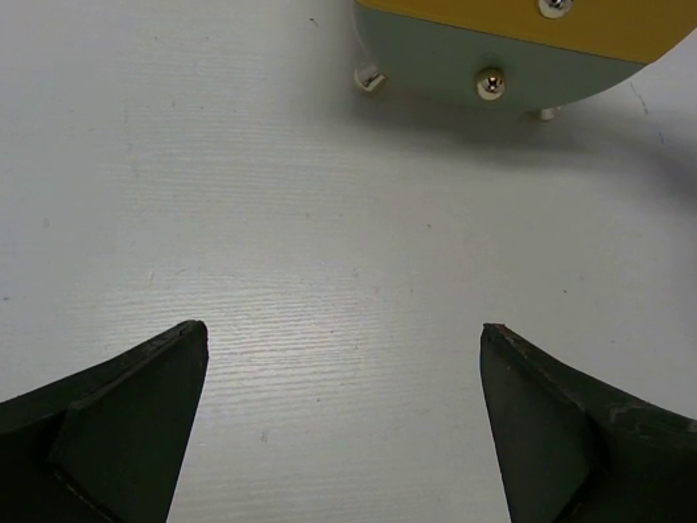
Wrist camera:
### distance camera pixel (424, 507)
(in mm)
approximately 312 mm

### Along the viewing direction, how far away is pixel (461, 241)? (in mm)
approximately 387 mm

### Can you tell how far pixel (251, 328) is from the camera? (in mm)
approximately 331 mm

